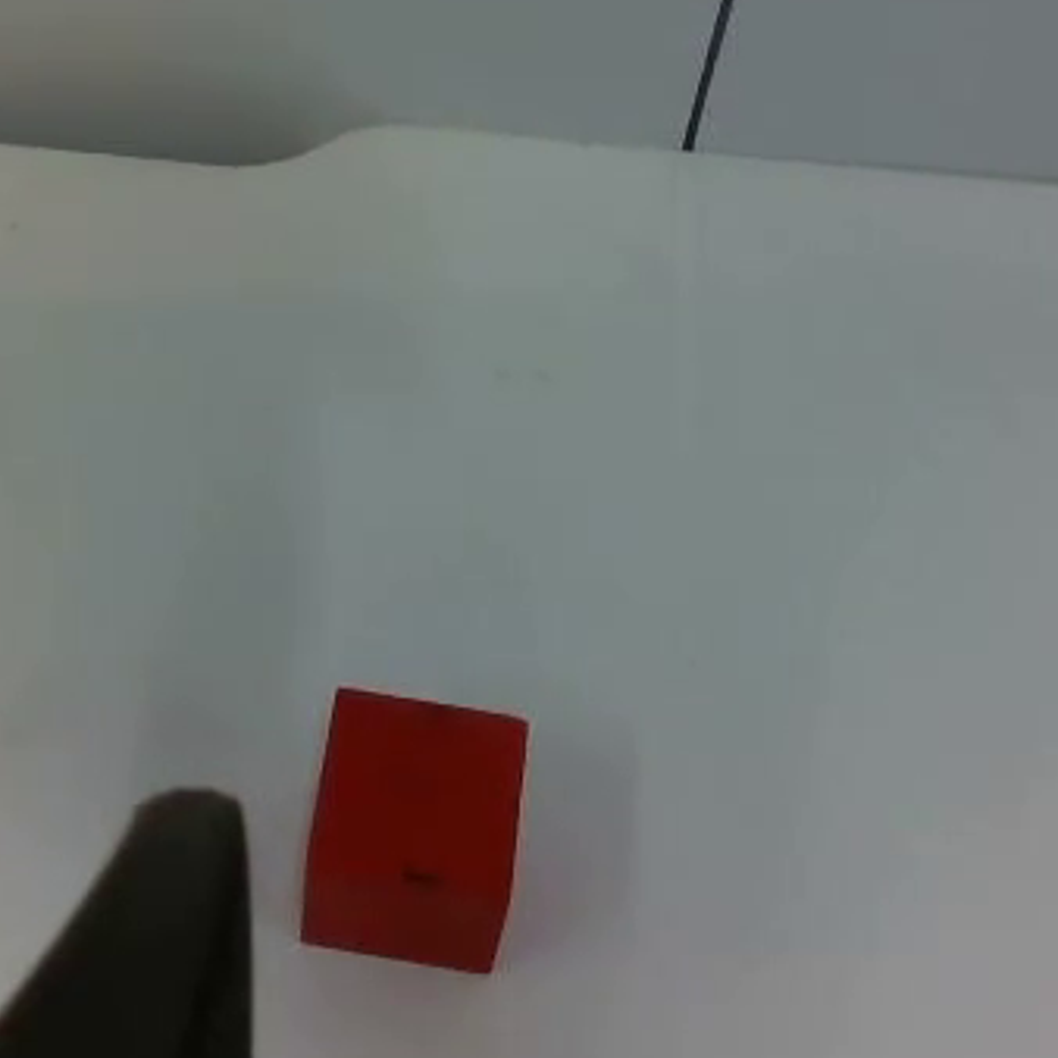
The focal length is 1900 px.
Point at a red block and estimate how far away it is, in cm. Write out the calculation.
Pixel: (417, 827)
Edges: (394, 960), (438, 704)
Size in pixels = sqrt((438 - 394)^2 + (960 - 704)^2) = 260 px
Actual size ≈ 6.7 cm
Depth = focal length * actual size / size in pixels = 1900 * 6.7 / 260 = 49.0 cm
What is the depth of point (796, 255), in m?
0.663
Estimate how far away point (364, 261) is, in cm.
65.0
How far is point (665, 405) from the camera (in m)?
0.616
